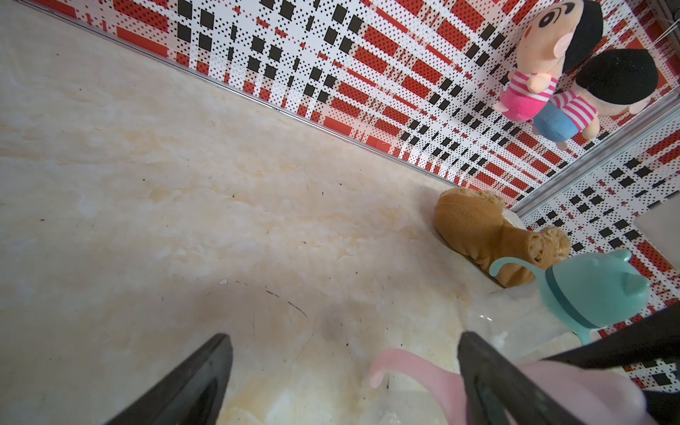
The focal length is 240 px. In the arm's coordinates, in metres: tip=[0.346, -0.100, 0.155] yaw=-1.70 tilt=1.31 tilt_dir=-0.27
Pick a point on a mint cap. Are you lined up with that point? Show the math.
Mint cap: pixel (596, 291)
Going straight down, the gripper lands at: (258, 407)
Offset right in the picture: about 0.278 m
Offset up in the picture: about 0.083 m
Picture right, in the arm's axes = (cos(yaw), sin(yaw)) = (cos(-1.70), sin(-1.70)) = (-0.129, -0.992)
Picture up, in the arm's axes = (-sin(yaw), cos(yaw)) = (0.992, -0.129)
Move = offset right * picture right + offset up * picture up = 0.278 * (-0.129, -0.992) + 0.083 * (0.992, -0.129) = (0.046, -0.286) m
New position = tip + move = (0.346, -0.100) + (0.046, -0.286) = (0.392, -0.386) m
Length of the move = sqrt(0.046^2 + (-0.286)^2) = 0.290 m
Lined up (within 0.02 m)? 0.290 >= 0.02, so no
